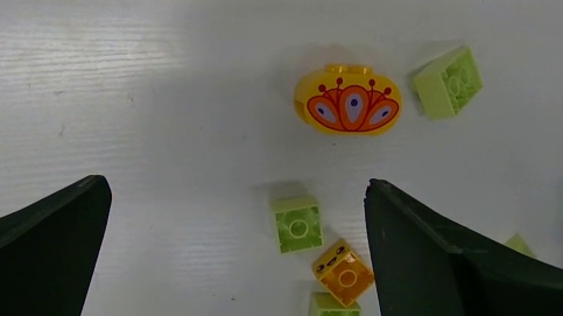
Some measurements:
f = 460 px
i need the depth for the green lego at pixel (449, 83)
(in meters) About 0.294 meters.
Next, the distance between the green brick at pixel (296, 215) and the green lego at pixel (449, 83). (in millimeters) About 131 millimeters.
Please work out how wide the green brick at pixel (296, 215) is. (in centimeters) About 2.9 centimeters.
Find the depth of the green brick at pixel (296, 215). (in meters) About 0.306 meters.
